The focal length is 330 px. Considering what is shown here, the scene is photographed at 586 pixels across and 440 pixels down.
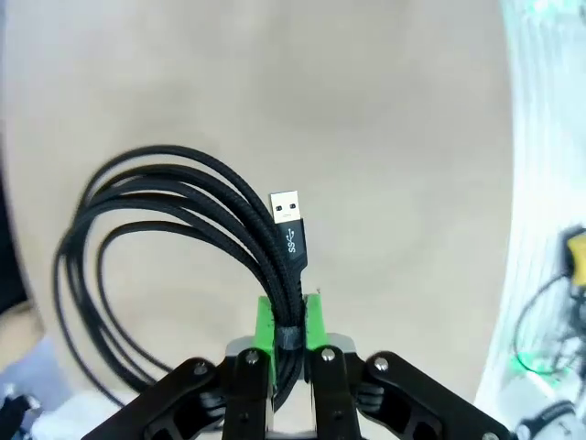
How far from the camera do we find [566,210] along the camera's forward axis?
1.418 feet

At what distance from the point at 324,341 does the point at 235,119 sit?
0.753 feet

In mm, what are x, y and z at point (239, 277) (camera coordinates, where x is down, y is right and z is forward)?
(52, -53, 326)

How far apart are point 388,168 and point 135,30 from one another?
0.934ft

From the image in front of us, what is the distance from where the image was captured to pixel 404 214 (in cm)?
30.2

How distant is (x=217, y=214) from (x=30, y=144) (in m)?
0.344

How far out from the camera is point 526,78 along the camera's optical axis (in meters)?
0.386

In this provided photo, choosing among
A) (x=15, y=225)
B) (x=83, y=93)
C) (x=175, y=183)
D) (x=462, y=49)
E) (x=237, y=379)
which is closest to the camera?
(x=237, y=379)

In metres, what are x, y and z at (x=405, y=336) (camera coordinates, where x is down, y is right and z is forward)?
(0.122, 0.124, 0.336)

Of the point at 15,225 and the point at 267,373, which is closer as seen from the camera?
the point at 267,373

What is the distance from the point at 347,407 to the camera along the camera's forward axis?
0.262 ft

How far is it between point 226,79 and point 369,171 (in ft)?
0.509

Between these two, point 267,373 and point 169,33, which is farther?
point 169,33

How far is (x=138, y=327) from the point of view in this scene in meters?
0.350

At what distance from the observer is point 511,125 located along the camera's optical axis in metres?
0.273

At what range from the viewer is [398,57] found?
0.265m

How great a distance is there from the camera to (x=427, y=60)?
0.264 meters
